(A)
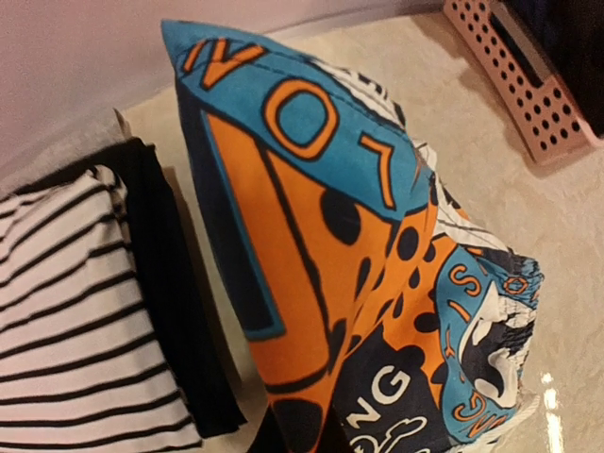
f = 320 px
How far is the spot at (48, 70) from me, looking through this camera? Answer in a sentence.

The camera is separated from the spot at (48, 70) by 7.8 in.

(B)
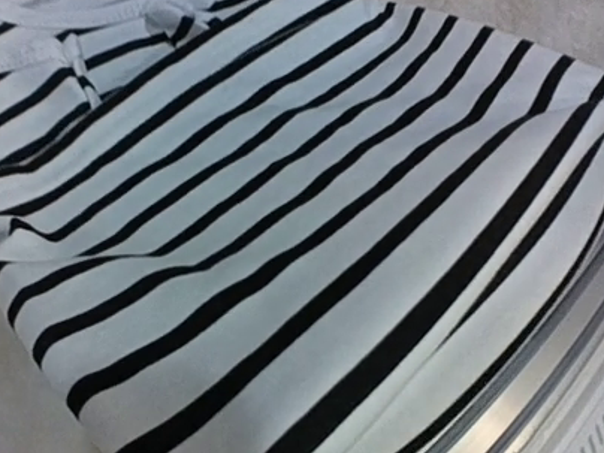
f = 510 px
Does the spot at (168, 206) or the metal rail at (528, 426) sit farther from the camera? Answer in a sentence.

Between the spot at (168, 206) and the metal rail at (528, 426), the object deeper in the scene is the metal rail at (528, 426).

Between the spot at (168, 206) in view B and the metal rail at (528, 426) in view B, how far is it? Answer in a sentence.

In the real scene, the metal rail at (528, 426) in view B and the spot at (168, 206) in view B are separated by 9.2 in, point to point.

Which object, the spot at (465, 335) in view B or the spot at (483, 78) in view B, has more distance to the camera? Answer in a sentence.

Of the pair the spot at (465, 335) in view B and the spot at (483, 78) in view B, the one farther out is the spot at (483, 78) in view B.

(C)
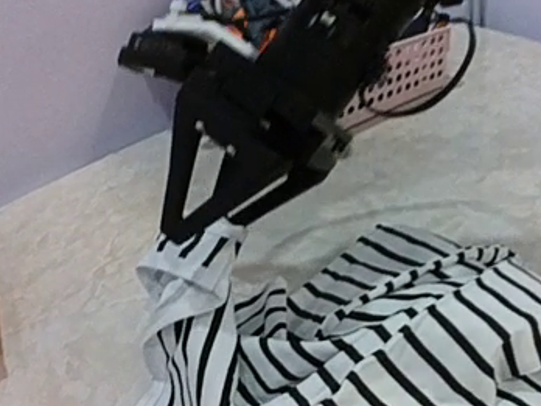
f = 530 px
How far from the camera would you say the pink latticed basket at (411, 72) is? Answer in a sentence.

The camera is separated from the pink latticed basket at (411, 72) by 23.4 in.

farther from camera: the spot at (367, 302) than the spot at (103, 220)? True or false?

false

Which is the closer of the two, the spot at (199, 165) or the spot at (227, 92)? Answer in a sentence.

Checking the spot at (199, 165) against the spot at (227, 92), the one with less depth is the spot at (227, 92).

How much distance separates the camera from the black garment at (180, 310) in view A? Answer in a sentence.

The distance between the lens and the black garment at (180, 310) in view A is 7.4 in.

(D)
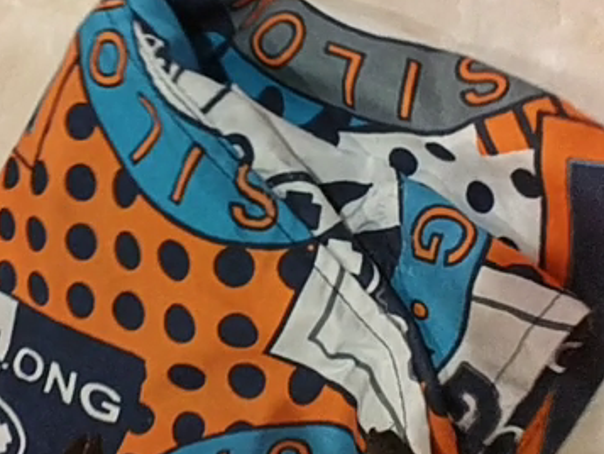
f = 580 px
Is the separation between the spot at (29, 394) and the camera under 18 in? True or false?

true

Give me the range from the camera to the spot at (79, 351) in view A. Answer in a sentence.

Looking through the camera, the spot at (79, 351) in view A is about 6.2 in away.

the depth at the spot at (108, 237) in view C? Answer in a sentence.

The scene depth at the spot at (108, 237) in view C is 19.2 in.

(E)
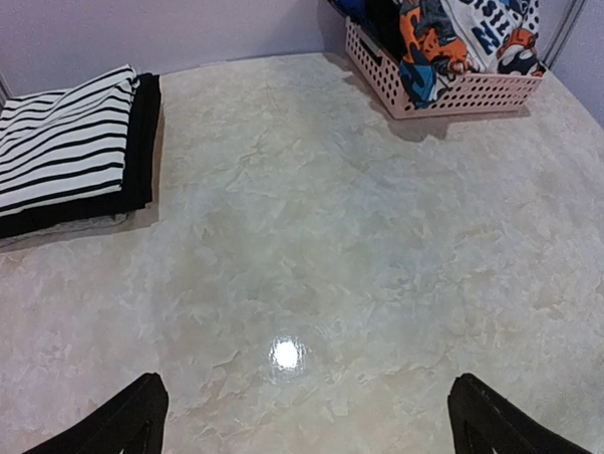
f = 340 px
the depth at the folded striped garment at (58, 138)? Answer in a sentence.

The folded striped garment at (58, 138) is at a depth of 11.3 in.

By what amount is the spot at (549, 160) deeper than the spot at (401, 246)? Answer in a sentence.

Along the depth axis, the spot at (549, 160) lies beyond the spot at (401, 246) by 3.6 in.

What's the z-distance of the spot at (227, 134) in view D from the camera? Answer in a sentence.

The z-distance from the camera to the spot at (227, 134) in view D is 6.5 in.

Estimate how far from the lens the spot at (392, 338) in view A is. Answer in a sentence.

Along the camera's viewing axis, the spot at (392, 338) in view A is 5.2 in out.

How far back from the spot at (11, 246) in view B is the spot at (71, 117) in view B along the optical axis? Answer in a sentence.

The additional distance from the camera to the spot at (71, 117) in view B, beyond the spot at (11, 246) in view B, is 1.6 in.

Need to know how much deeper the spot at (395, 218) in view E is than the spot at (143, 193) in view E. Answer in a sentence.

How much farther the spot at (395, 218) in view E is than the spot at (143, 193) in view E from the camera: 1.9 in.

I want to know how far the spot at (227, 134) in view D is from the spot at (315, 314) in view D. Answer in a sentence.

The distance from the spot at (227, 134) in view D to the spot at (315, 314) in view D is 2.3 in.

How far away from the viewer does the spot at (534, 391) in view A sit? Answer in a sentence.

The z-distance from the camera to the spot at (534, 391) in view A is 8.4 in.

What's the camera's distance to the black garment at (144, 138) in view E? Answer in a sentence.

From the lens, the black garment at (144, 138) in view E is about 13.4 in away.

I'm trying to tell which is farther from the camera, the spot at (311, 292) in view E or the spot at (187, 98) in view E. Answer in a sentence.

Out of the spot at (311, 292) in view E and the spot at (187, 98) in view E, the one further from the camera is the spot at (187, 98) in view E.

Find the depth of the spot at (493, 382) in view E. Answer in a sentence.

Along the camera's viewing axis, the spot at (493, 382) in view E is 10.5 in out.

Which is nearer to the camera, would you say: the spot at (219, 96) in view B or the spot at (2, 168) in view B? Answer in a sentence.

Between the spot at (219, 96) in view B and the spot at (2, 168) in view B, the one that comes first in depth is the spot at (2, 168) in view B.

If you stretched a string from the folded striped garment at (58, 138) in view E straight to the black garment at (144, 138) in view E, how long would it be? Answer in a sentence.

From the folded striped garment at (58, 138) in view E to the black garment at (144, 138) in view E it is 3.9 in.

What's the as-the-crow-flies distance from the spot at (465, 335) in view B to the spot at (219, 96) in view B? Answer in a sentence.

A string stretched from the spot at (465, 335) in view B to the spot at (219, 96) in view B would measure 5.0 in.

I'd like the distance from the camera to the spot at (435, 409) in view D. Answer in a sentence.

The depth of the spot at (435, 409) in view D is 6.4 in.

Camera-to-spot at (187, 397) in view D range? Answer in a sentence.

Measured from the camera, the spot at (187, 397) in view D is 7.2 in away.

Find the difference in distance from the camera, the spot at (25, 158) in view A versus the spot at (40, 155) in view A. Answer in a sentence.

Along the optical axis, the spot at (25, 158) in view A is offset behind the spot at (40, 155) in view A by 1.8 in.

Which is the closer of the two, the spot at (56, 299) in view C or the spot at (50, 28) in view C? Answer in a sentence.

Depth-wise, of the spot at (56, 299) in view C and the spot at (50, 28) in view C, the nearer is the spot at (56, 299) in view C.

